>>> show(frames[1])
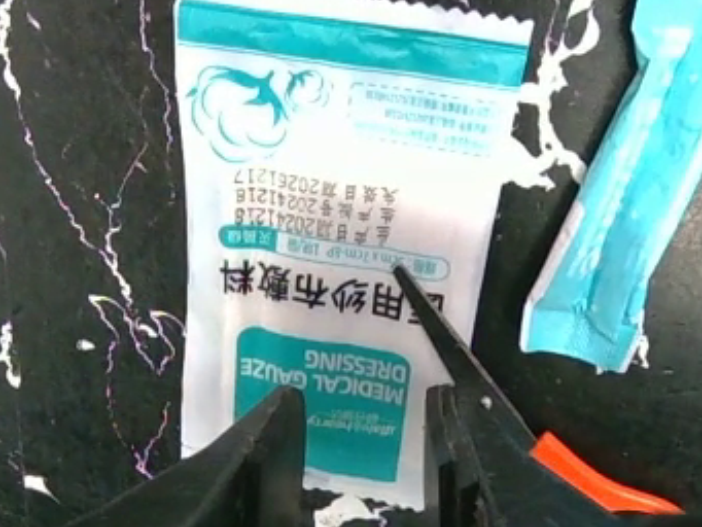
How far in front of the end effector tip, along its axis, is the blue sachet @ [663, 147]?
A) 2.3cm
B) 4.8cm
A

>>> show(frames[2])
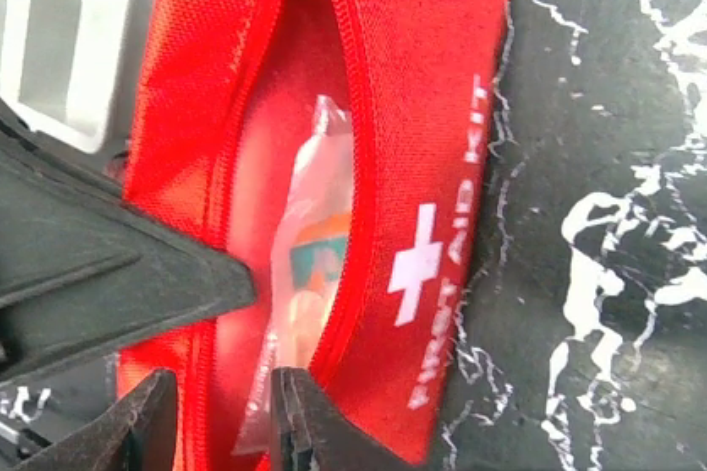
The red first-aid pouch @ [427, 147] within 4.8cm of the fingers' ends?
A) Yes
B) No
B

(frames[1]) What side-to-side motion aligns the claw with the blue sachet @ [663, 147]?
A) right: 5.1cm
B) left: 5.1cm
A

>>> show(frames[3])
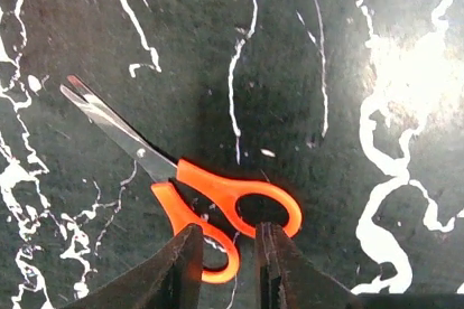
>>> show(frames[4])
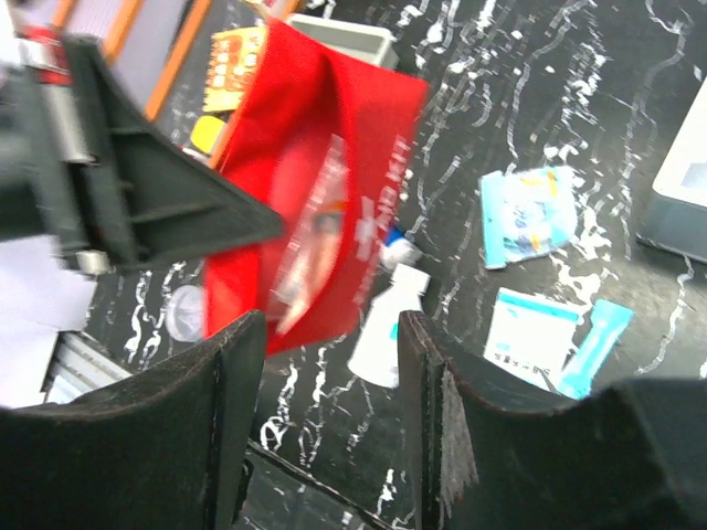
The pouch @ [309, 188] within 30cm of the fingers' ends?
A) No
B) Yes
B

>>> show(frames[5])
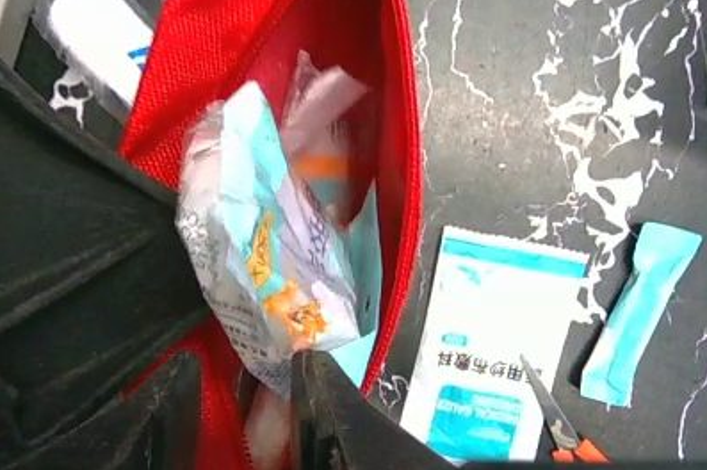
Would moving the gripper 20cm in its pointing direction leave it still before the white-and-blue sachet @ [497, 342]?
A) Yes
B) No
B

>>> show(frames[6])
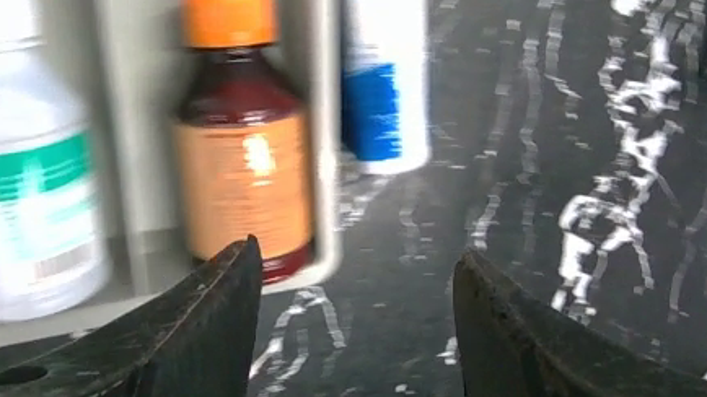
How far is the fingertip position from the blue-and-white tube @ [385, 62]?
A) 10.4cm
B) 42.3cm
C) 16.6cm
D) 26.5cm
A

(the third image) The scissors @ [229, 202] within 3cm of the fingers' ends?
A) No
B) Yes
B

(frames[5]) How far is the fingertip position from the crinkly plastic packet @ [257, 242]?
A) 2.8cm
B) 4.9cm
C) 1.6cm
A

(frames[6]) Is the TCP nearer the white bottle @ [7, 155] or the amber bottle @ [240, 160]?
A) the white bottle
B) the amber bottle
B

